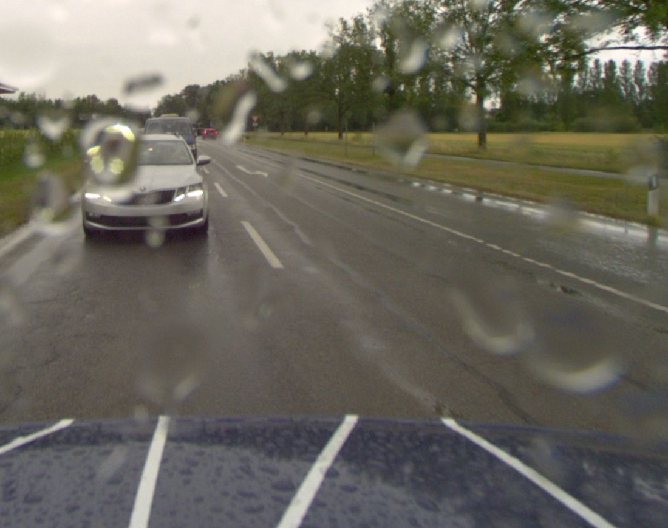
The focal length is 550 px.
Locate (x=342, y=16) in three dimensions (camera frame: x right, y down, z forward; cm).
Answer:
(88, -1925, 4309)

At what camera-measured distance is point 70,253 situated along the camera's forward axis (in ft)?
22.5

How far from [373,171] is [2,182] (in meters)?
12.8

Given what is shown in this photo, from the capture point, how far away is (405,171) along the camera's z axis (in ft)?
58.0

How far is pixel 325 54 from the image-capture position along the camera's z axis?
56215mm

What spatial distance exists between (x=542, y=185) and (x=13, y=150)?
2066 cm

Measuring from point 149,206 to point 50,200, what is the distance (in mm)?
5465

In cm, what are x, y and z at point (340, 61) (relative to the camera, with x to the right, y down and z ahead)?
(72, -1981, 5497)

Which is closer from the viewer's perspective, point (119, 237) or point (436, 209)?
point (119, 237)

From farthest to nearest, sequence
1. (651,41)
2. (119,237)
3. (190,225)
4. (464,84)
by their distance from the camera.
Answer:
(464,84)
(651,41)
(190,225)
(119,237)

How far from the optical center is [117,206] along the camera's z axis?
22.0ft

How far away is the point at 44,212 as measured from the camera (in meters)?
9.54

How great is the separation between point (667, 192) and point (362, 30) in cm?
3416

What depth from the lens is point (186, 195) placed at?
717cm

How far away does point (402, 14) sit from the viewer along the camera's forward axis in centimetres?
3420

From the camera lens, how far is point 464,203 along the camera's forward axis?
11105 mm

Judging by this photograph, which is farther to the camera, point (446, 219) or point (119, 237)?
point (446, 219)

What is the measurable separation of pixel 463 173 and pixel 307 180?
567 centimetres

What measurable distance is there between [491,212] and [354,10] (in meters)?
38.9

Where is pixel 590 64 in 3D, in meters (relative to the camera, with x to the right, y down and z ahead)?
(10.60, -8.76, 26.92)

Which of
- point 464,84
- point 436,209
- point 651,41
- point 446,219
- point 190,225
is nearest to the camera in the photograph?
point 190,225

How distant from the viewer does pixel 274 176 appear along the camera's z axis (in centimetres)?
1427

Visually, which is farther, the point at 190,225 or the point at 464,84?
the point at 464,84
